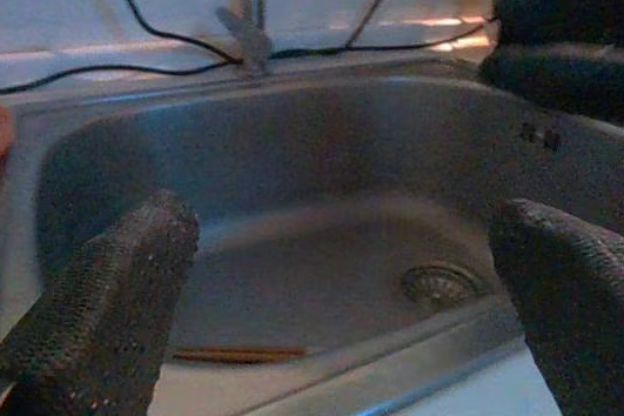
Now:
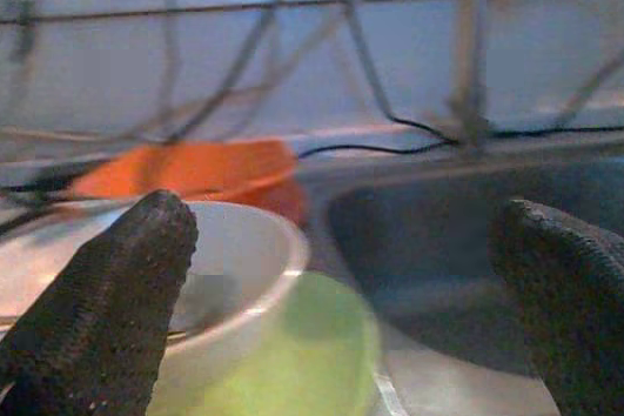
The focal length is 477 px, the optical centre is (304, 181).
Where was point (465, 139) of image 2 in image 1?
[247, 58]
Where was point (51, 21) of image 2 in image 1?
out of view
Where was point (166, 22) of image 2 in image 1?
out of view
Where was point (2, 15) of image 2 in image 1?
out of view
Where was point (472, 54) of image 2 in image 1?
out of view
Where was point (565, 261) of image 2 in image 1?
on the gripper
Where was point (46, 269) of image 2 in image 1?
out of view
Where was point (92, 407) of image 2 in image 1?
on the gripper
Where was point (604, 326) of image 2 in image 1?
on the gripper
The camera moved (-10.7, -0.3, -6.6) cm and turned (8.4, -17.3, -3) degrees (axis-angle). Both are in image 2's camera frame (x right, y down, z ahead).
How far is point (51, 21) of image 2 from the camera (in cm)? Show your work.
Match in image 1: out of view, so can't triangulate
Depth ≈ 52.1 cm
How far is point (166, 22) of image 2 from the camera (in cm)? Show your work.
Match in image 1: out of view, so can't triangulate
Depth ≈ 53.6 cm
